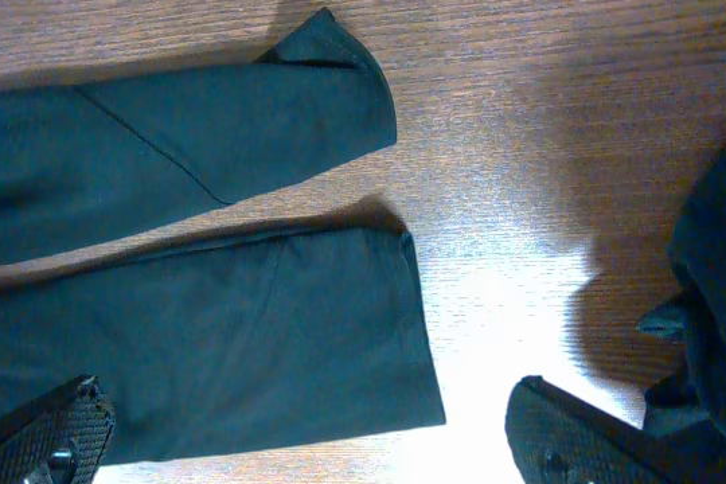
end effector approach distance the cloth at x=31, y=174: 15.5 cm
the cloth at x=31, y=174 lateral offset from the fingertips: 15.0 cm left
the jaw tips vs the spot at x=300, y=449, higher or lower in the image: higher
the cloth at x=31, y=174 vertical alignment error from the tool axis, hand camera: 0.7 cm up
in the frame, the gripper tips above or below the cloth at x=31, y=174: below
